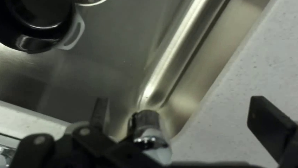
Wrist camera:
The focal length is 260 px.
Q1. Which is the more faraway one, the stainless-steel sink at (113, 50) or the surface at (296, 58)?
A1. That's the stainless-steel sink at (113, 50).

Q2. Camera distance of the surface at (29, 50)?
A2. 31.2 cm or so.

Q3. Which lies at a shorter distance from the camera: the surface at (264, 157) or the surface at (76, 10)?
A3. The surface at (76, 10) is closest.

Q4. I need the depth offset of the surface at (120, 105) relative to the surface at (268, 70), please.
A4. Looks like 15.3 cm.

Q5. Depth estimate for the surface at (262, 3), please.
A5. It's about 27.1 cm away.

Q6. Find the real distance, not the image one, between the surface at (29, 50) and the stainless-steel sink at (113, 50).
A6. Roughly 13.6 cm in a straight line.

